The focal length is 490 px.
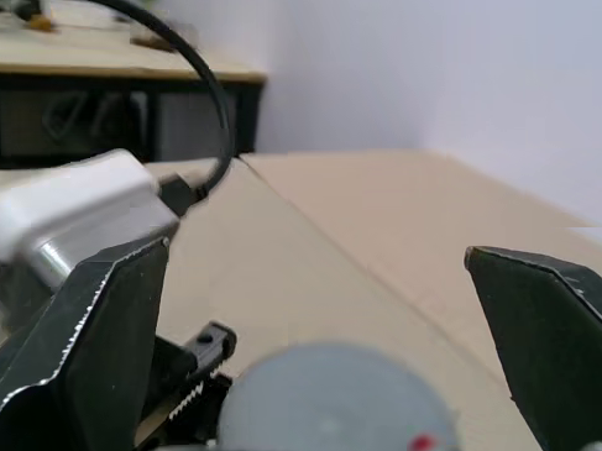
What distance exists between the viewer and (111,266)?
0.249 feet

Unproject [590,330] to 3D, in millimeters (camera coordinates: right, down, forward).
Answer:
(40, 15, 70)

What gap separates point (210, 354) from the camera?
0.724ft

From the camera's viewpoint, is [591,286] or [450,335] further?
[450,335]

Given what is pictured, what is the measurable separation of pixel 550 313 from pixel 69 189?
0.372 ft

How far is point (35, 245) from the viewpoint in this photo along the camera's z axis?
116 mm

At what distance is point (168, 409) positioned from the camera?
152 mm

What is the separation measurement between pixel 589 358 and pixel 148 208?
0.363 feet

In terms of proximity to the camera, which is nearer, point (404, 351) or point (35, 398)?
point (35, 398)

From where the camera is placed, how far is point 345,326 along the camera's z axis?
40.0 cm

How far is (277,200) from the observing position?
610 mm

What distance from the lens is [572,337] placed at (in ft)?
0.239

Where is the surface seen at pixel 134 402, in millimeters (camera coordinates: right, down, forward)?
(-28, 29, 80)

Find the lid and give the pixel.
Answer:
(330, 417)

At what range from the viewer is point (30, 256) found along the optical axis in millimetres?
116

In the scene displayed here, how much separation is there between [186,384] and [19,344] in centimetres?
10.6
